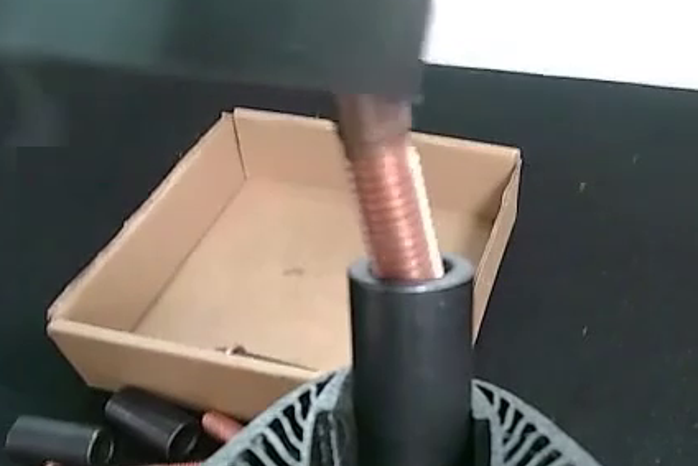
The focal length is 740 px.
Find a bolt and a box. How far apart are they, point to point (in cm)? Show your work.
Bolt: pixel (390, 206), depth ≈ 10.8 cm
Box: pixel (288, 254), depth ≈ 37.8 cm
Offset across the image ≈ 7.5 cm
Depth offset = 37.8 − 10.8 = 27.0 cm
Total distance = √(offset across the image² + depth offset²) = √(7.5² + 27.0²) = 28.0 cm
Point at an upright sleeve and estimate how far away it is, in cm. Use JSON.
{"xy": [405, 371], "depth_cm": 11.3}
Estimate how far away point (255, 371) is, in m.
0.27
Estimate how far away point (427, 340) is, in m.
0.11
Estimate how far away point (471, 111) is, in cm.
48.4
